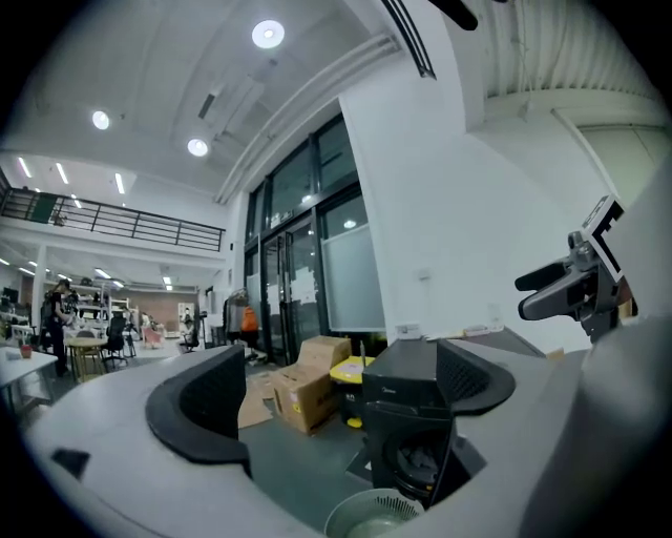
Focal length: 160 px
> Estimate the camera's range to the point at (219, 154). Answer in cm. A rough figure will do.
Estimated at 323cm.
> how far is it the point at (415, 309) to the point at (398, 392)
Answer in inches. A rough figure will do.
It comes to 34in.
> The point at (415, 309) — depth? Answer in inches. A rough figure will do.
Maybe 46in.
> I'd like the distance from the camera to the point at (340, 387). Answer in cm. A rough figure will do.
The camera is 109cm from the point at (340, 387).
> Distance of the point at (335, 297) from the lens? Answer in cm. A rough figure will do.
Roughly 203cm from the viewpoint.
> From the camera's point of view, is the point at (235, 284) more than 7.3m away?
no
